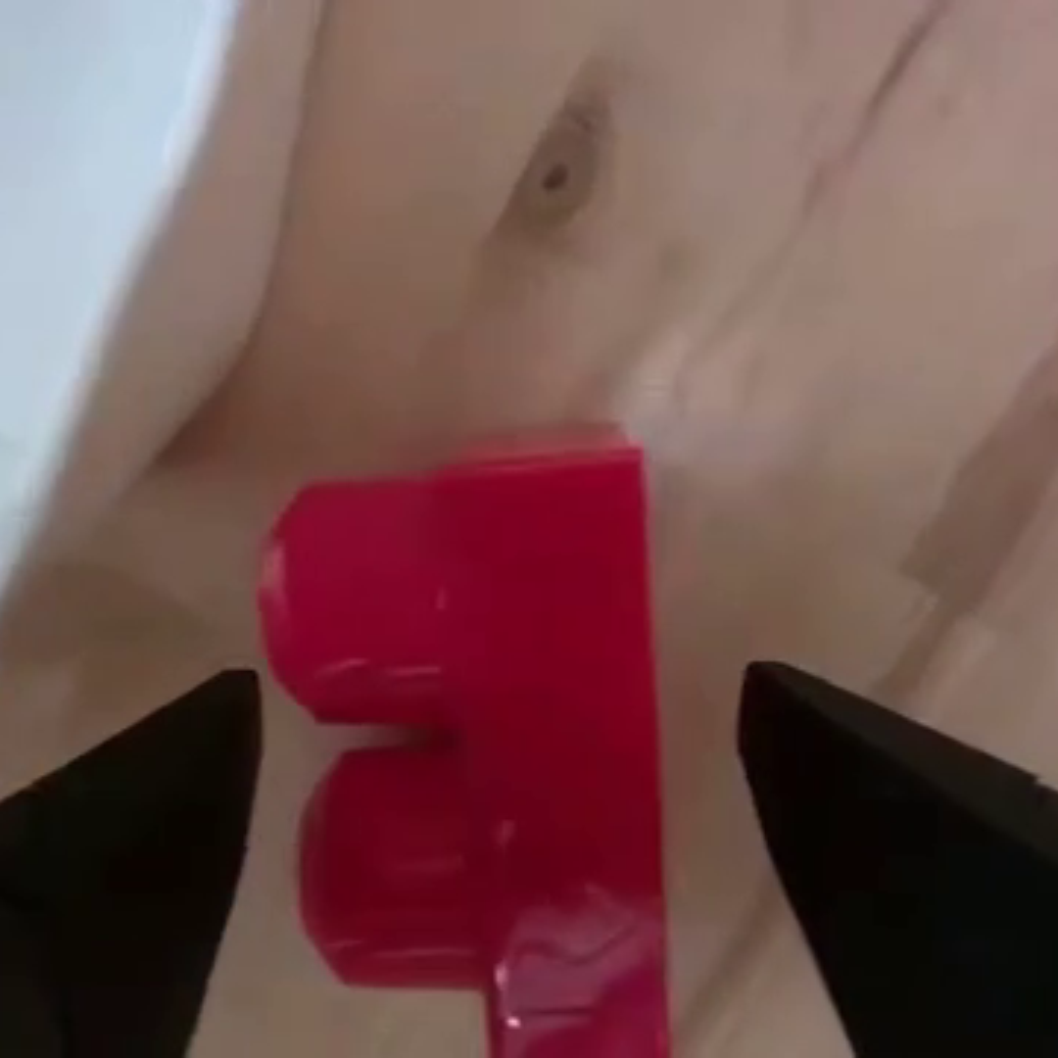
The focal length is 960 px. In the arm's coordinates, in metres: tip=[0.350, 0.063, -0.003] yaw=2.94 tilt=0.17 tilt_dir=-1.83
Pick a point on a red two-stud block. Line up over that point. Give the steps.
Red two-stud block: at (456, 577)
Where the gripper would land: (504, 705)
Error right in the picture ≈ -0.006 m
Error up in the picture ≈ 0.019 m
Picture right, in the arm's axes = (cos(yaw), sin(yaw)) = (cos(2.94), sin(2.94)) = (-0.980, 0.200)
Picture up, in the arm's axes = (-sin(yaw), cos(yaw)) = (-0.200, -0.980)
Move = error right × picture right + error up × picture up = -0.006 × (-0.980, 0.200) + 0.019 × (-0.200, -0.980) = (0.002, -0.020) m
New position = tip + move = (0.350, 0.063) + (0.002, -0.020) = (0.352, 0.043) m
Distance to move = √(0.002² + (-0.020)²) = 0.02010 m
Lined up to begin with (within 0.02 m)? 0.02010 ≥ 0.02, so no
